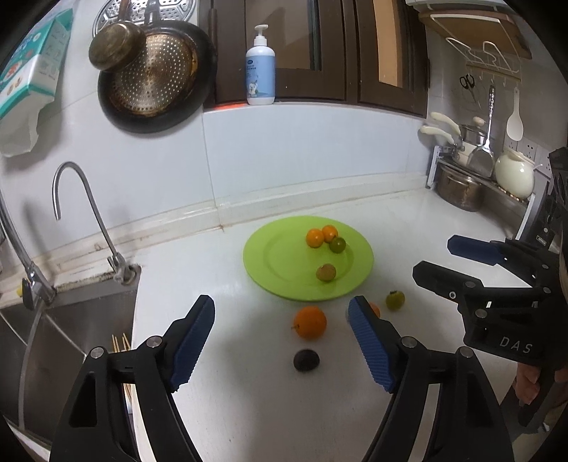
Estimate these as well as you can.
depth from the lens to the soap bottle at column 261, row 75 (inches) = 13
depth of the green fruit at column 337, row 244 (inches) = 14
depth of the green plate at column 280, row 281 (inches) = 12
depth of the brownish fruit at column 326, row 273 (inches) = 12
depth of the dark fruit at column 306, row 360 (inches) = 8
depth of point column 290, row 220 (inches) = 17
